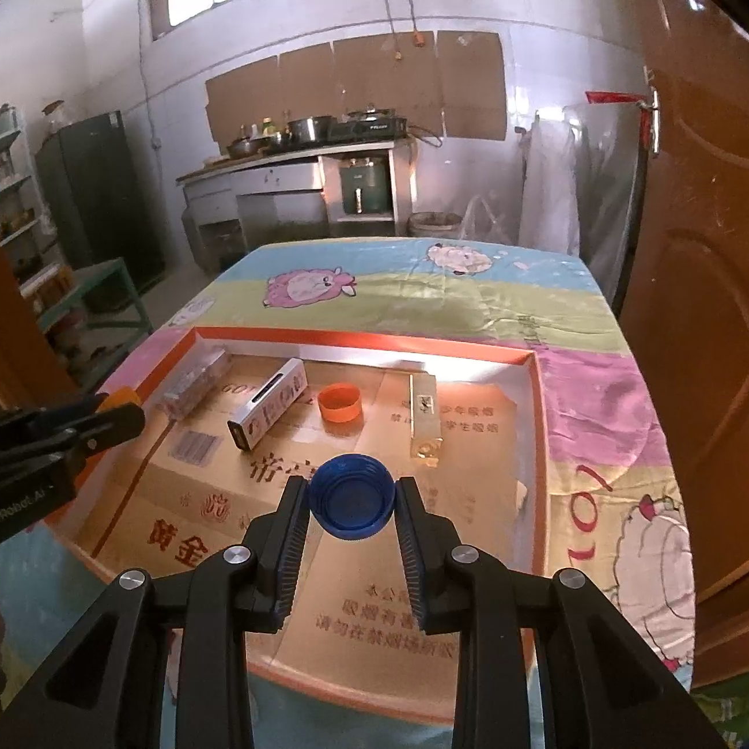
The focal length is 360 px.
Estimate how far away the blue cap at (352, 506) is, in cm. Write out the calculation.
Actual span ≈ 3.0 cm
Edges: (348, 454), (356, 539)
Apparent span = √((356 − 348)² + (539 − 454)²) = 85 px
Distance = focal length × actual span ÷ apparent span = 360 × 3.0 ÷ 85 = 12.7 cm
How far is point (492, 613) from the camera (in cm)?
5.7
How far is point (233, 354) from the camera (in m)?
0.32
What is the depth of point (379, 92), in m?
1.39
